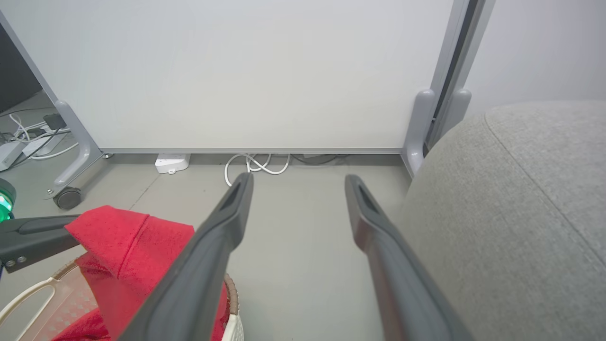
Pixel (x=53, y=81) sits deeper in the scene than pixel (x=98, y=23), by 10.0 centimeters.
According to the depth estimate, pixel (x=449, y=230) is 22.7 centimeters from the camera.
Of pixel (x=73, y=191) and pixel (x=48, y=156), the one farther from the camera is pixel (x=48, y=156).
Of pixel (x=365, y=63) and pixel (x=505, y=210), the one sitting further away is pixel (x=365, y=63).
